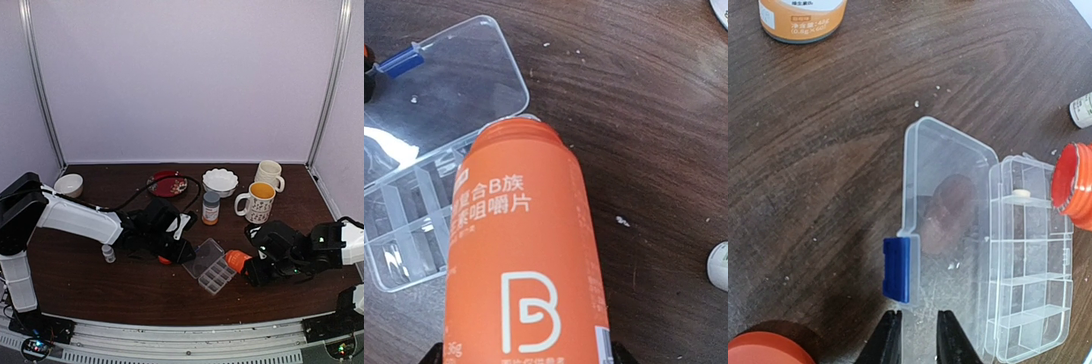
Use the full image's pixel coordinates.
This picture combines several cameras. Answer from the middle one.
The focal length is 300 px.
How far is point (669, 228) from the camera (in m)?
0.158
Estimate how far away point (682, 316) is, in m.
0.150
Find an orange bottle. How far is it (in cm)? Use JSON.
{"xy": [524, 270], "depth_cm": 7.6}
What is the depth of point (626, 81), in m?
0.171
